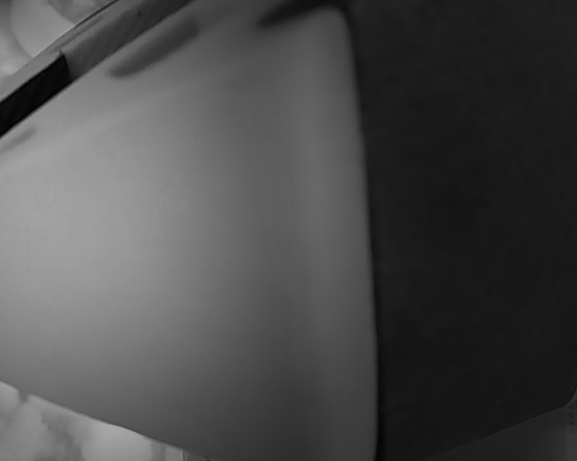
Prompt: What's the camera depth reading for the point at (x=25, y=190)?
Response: 1.5in.

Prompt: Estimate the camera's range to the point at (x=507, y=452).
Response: 20.4in.

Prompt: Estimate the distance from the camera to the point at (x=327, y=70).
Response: 1.2in.

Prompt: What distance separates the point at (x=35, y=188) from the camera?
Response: 1.5in.

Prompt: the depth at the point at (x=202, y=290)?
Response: 1.5in.

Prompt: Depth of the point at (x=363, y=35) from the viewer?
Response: 1.3in.

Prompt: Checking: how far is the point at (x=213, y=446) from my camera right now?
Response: 1.7in.

